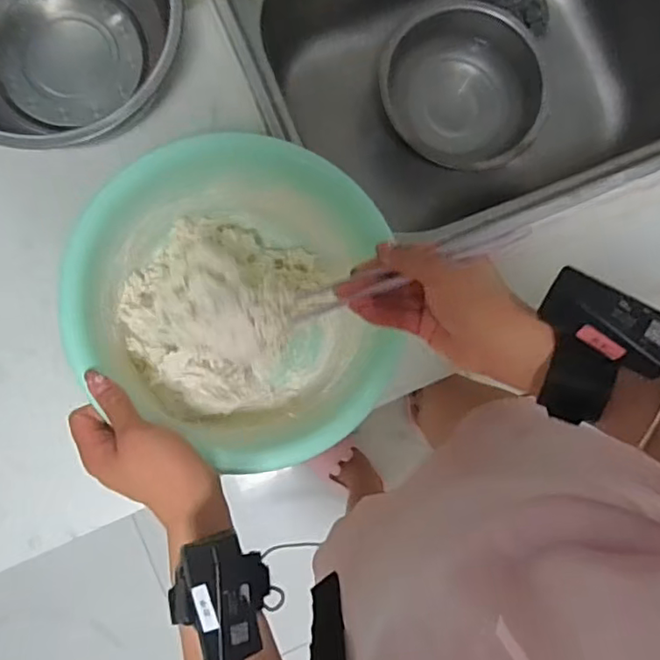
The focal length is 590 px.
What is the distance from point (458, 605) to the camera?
326mm

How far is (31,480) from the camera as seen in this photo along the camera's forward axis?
1.736 feet

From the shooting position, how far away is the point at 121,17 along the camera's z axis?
0.557m

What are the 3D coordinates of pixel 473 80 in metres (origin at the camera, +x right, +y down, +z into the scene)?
(0.183, -0.317, 0.755)

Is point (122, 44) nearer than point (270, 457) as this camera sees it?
No

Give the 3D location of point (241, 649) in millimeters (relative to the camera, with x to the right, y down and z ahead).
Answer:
(-50, 181, 335)

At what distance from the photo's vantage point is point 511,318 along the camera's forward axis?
356 millimetres

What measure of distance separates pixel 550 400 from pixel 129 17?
50.6 cm

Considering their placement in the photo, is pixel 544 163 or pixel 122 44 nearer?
pixel 122 44

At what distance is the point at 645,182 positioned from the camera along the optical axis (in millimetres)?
599

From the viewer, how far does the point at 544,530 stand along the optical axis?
35.8 centimetres

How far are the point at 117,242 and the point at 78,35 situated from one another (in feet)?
0.778

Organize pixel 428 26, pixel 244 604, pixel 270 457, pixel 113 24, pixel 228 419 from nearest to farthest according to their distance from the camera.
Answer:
pixel 244 604 < pixel 270 457 < pixel 228 419 < pixel 113 24 < pixel 428 26

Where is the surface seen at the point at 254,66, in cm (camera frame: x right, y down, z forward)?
(-7.3, -25.4, 57.0)

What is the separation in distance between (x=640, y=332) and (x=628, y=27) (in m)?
0.657

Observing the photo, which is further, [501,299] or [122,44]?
[122,44]

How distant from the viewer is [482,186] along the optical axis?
2.646 ft

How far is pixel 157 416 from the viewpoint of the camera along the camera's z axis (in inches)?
18.39

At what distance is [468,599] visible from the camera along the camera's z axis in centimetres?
32.5

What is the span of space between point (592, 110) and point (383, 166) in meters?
0.286

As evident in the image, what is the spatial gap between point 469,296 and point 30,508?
0.423 meters

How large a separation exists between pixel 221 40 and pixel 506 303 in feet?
1.295

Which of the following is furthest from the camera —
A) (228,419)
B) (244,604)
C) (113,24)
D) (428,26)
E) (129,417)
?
(428,26)
